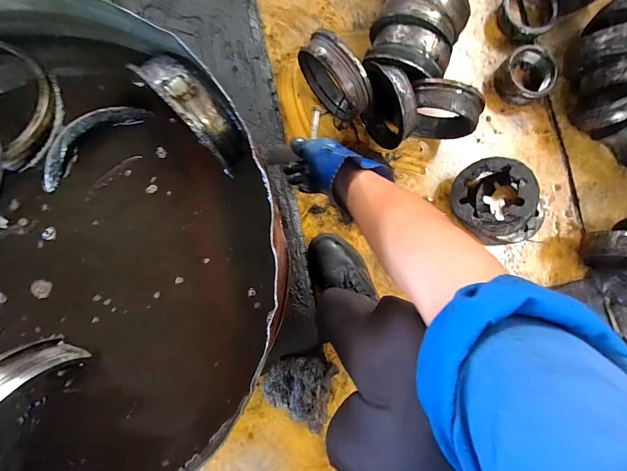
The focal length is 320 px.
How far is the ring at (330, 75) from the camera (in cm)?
68.3
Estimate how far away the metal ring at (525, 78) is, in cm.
77.6
